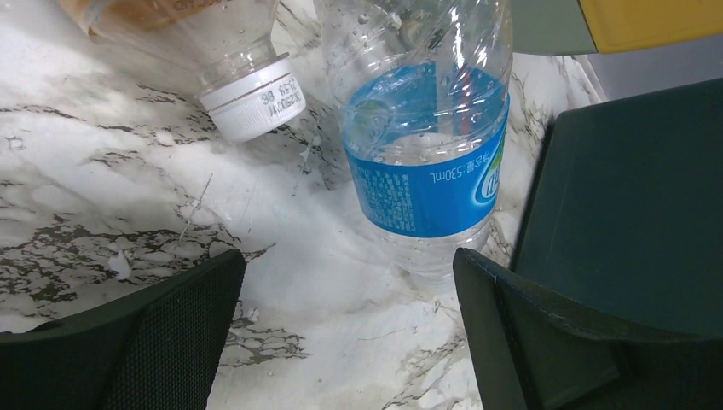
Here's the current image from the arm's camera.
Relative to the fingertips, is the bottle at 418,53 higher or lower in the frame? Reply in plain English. In the frame, the bottle at 418,53 appears higher than the fingertips.
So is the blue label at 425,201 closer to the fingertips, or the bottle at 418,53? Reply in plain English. The blue label sits closer.
